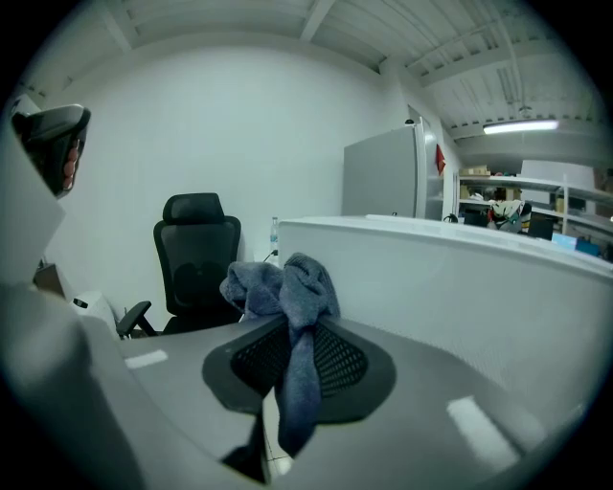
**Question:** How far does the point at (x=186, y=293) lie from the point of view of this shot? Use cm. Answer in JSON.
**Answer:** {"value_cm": 67.5}

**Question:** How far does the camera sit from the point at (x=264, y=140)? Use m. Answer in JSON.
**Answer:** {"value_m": 0.811}

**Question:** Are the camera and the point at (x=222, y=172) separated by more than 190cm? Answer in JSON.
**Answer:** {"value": false}

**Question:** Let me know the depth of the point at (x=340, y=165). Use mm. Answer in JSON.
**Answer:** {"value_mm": 1028}

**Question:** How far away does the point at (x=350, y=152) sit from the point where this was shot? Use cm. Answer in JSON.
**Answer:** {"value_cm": 86.2}

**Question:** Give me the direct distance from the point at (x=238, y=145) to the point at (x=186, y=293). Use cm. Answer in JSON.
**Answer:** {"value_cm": 95.5}

